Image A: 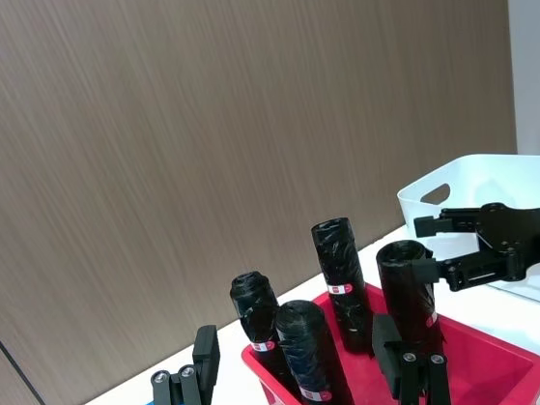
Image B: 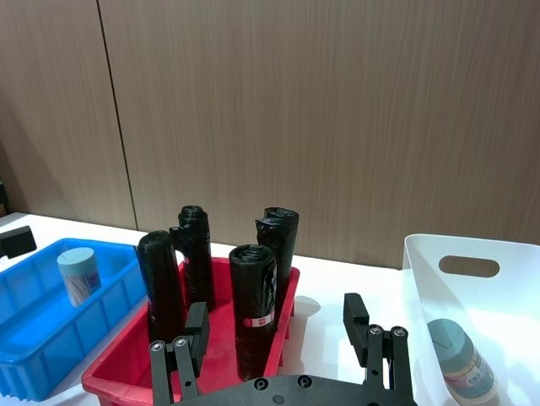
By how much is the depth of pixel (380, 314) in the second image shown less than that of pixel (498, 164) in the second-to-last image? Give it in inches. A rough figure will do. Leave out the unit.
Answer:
5
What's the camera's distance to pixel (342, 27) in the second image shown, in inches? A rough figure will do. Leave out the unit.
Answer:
19
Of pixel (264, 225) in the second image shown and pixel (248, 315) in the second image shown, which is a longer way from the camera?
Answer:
pixel (264, 225) in the second image shown
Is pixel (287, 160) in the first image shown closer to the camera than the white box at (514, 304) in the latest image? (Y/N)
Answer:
N.
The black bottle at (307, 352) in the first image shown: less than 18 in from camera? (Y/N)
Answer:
Y.
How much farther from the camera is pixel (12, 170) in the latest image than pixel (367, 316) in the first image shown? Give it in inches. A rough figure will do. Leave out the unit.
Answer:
14
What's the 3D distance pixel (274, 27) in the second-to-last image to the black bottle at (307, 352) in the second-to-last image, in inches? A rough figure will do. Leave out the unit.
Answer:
18
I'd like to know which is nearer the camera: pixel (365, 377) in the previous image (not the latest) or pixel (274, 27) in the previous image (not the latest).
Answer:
pixel (365, 377) in the previous image (not the latest)
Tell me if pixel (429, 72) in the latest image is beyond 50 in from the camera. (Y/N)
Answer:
N.
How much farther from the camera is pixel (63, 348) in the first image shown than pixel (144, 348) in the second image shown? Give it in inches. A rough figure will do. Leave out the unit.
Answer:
4
